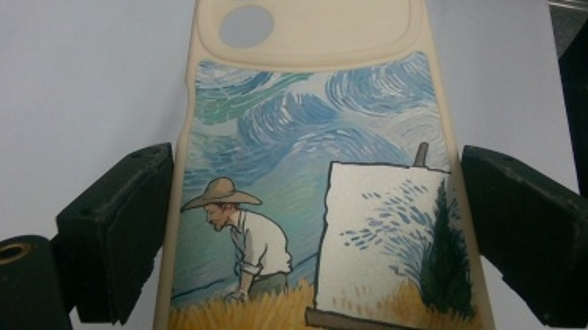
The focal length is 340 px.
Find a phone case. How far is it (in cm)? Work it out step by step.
Pixel: (319, 174)
Endpoints: (178, 139), (453, 139)
Span in pixels = 453 - 178 = 275 px
Real span: about 7.0 cm
Depth = focal length * real span / span in pixels = 340 * 7.0 / 275 = 8.7 cm
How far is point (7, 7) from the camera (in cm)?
28.5
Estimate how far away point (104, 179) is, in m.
0.073
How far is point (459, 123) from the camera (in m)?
0.254
